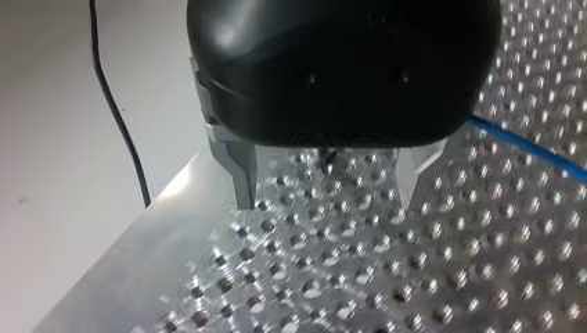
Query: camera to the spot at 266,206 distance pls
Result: Depth: 24.8 cm.
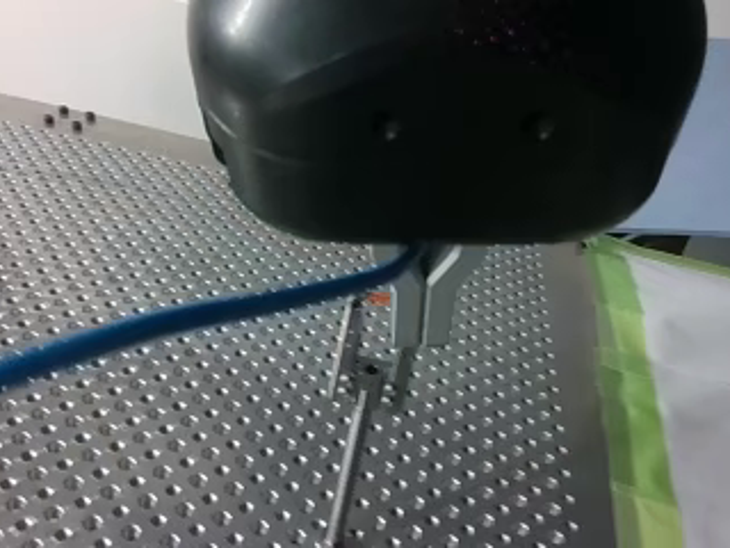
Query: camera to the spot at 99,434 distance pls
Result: Depth: 39.3 cm.
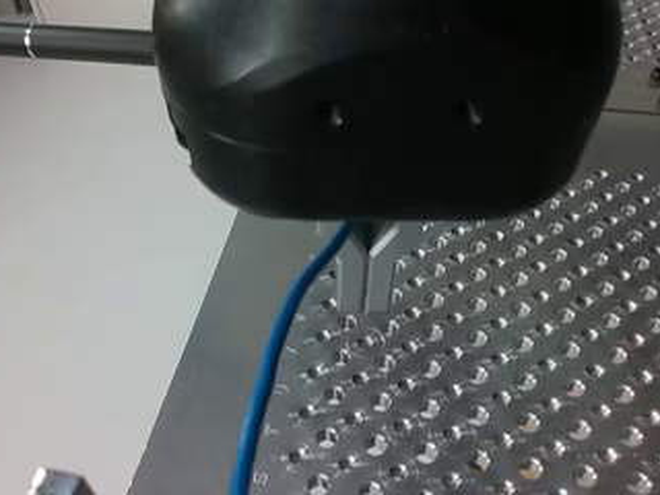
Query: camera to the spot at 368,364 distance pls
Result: Depth: 27.8 cm.
